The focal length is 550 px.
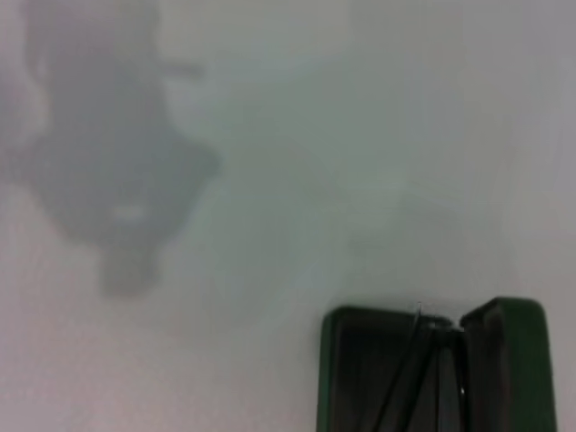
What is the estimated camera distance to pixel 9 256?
0.248 metres

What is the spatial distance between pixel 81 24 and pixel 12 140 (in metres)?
0.074

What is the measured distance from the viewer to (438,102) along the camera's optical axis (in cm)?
31.7

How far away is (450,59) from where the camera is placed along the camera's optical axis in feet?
1.087

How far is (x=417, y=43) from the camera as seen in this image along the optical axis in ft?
1.079

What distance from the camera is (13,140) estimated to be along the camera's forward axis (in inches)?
10.23

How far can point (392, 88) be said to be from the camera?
31.1 centimetres

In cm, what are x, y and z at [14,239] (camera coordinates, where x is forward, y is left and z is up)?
(25.1, 12.2, -1.1)

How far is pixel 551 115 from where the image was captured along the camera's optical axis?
33.6 cm

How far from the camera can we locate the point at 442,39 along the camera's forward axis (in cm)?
33.5

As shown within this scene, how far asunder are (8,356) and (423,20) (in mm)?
287

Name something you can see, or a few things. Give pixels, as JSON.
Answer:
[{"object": "black glasses", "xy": [419, 362]}]

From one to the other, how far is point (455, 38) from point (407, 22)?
32 mm

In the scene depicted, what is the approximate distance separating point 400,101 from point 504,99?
0.071 m

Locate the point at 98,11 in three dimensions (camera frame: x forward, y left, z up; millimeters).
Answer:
(288, 97, 106)
